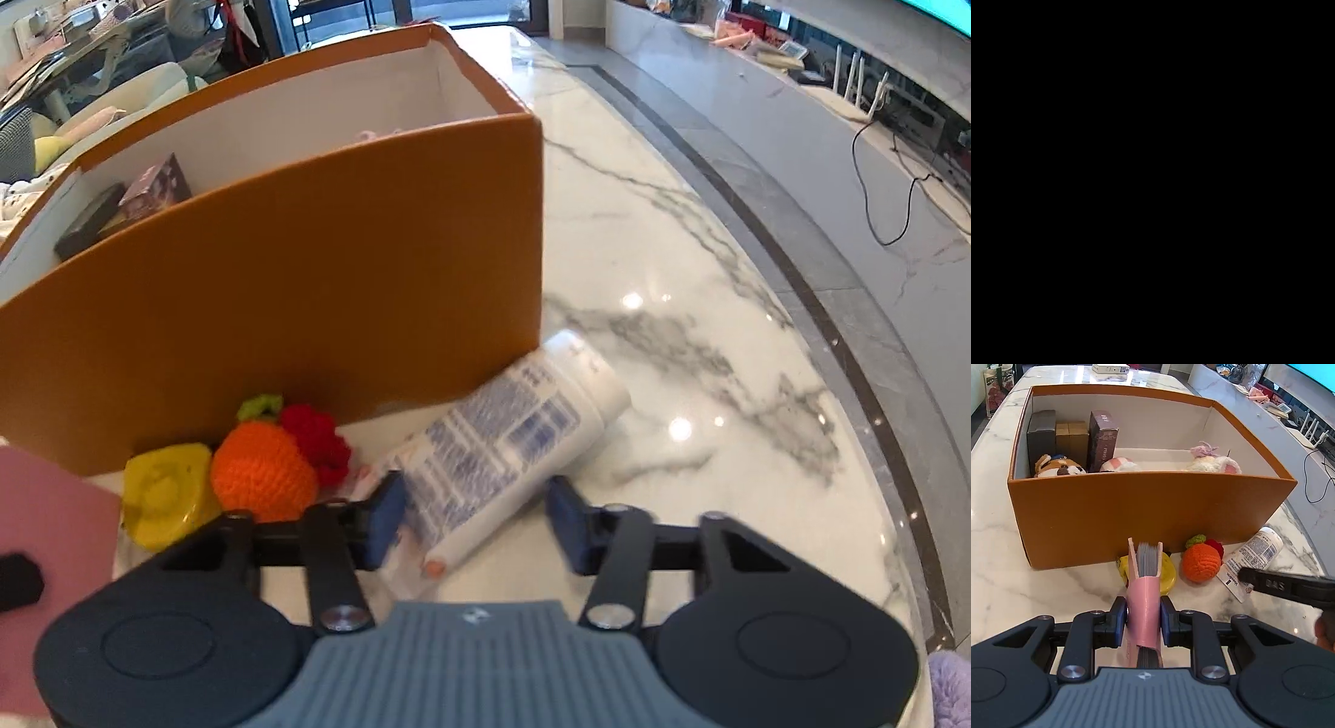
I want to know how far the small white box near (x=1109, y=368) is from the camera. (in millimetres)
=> 641 millimeters
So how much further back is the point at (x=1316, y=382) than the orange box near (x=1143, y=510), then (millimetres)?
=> 740 millimeters
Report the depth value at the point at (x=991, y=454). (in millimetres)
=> 306 millimeters
